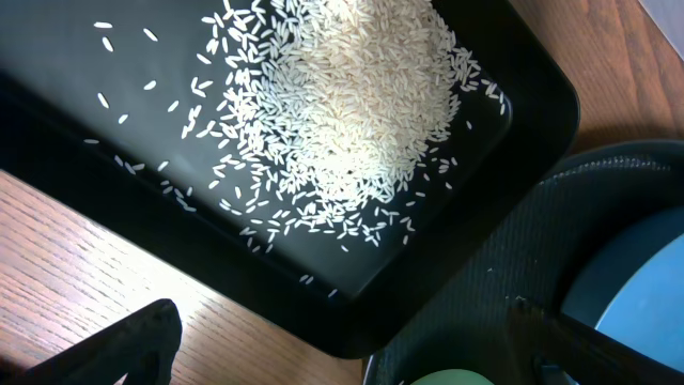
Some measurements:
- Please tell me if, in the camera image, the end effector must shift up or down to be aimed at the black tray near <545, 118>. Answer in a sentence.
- For pointing at the black tray near <545, 118>, the required shift in the wrist image is up.
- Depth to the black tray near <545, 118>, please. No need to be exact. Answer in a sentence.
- Relative to the camera, the black tray near <545, 118> sits at a depth of 191 millimetres.
